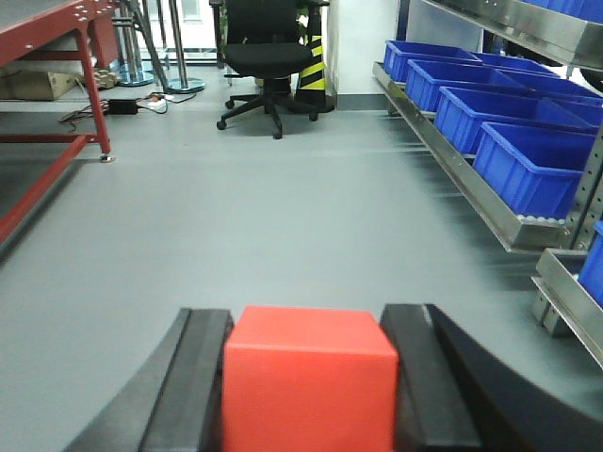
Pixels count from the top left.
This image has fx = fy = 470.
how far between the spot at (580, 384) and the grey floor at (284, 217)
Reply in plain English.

Measured point to point, the spot at (580, 384) and the grey floor at (284, 217) are 1.21 metres apart.

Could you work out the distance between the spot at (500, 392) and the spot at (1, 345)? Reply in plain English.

The segment joining the spot at (500, 392) and the spot at (1, 345) has a length of 1.67 metres.

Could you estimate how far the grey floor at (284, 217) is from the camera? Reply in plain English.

The grey floor at (284, 217) is at a depth of 2.03 metres.

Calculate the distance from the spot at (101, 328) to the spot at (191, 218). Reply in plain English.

The distance of the spot at (101, 328) from the spot at (191, 218) is about 0.66 metres.

